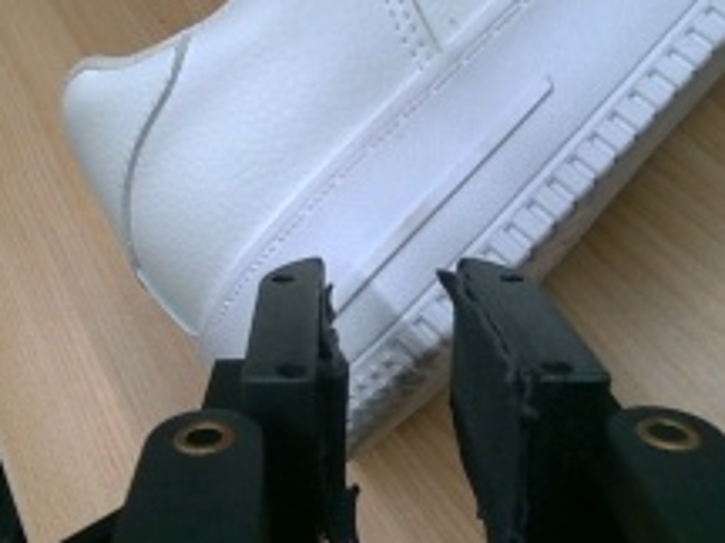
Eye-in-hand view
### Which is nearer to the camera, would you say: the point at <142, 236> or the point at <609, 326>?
The point at <142, 236>

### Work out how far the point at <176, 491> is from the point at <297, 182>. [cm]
7.5 cm

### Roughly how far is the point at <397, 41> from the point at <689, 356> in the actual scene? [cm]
11.0 cm

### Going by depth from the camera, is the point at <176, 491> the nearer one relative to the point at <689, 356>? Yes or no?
Yes

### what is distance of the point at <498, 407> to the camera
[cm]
7.9 cm

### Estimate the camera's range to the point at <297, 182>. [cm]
12.6 cm

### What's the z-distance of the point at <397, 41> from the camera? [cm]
12.7 cm

